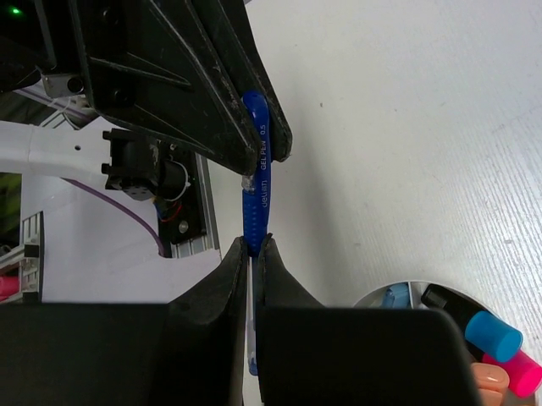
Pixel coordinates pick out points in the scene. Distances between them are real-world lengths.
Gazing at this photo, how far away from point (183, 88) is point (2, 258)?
0.94 meters

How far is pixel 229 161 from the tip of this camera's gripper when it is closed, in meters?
0.04

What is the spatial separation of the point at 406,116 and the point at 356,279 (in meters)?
0.21

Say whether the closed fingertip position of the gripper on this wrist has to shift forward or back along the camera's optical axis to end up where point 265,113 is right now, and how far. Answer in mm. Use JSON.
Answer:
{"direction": "back", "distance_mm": 33}

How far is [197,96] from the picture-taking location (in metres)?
0.12

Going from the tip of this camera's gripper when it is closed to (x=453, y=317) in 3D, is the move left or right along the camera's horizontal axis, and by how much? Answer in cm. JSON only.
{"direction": "right", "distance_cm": 15.8}

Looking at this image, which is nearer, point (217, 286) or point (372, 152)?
point (217, 286)

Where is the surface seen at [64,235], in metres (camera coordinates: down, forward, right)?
(0.061, 0.727, -0.456)

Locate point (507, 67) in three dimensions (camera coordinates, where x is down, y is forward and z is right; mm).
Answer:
(-153, 356, 257)

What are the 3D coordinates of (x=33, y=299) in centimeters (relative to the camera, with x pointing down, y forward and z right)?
(20.3, 73.0, -53.0)

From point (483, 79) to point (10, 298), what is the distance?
1.01m

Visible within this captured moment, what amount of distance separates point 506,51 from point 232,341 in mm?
444

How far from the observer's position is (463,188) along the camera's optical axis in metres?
0.36

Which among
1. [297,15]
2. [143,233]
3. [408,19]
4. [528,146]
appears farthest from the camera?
[143,233]

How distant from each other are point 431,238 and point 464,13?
0.888 ft

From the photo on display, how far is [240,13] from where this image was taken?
12.4 centimetres

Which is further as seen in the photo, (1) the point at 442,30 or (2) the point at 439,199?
(1) the point at 442,30

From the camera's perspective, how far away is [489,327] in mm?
239

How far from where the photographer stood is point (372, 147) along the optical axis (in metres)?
0.41

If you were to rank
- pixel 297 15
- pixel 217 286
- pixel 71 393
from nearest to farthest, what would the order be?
pixel 71 393 < pixel 217 286 < pixel 297 15

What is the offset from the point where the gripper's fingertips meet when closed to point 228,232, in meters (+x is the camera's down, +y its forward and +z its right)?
(0.020, 0.354, -0.059)

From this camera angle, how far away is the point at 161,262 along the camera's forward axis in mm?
561

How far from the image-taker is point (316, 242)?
43.0 centimetres

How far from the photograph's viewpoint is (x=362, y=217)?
0.41 metres

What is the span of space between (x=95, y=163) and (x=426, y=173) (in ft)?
1.30

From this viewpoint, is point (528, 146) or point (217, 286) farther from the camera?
point (528, 146)

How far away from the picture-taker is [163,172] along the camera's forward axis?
493 millimetres
